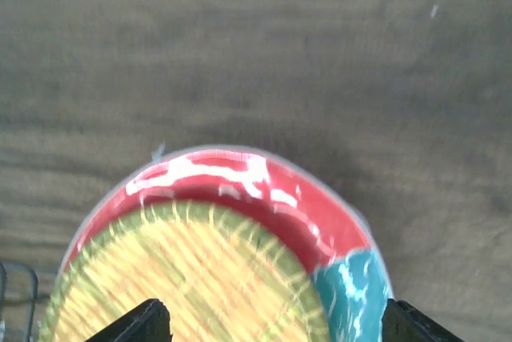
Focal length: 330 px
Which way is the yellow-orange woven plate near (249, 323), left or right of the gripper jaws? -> left
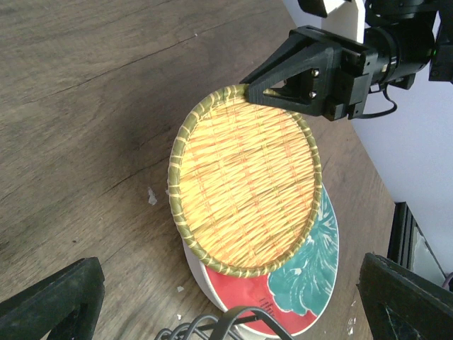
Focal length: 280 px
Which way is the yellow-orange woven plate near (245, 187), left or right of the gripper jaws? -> right
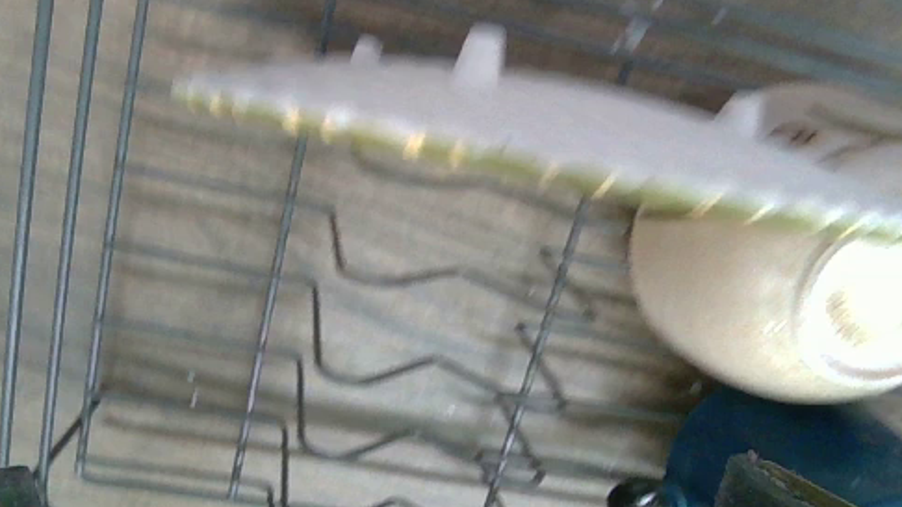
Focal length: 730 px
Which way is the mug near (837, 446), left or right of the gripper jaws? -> right
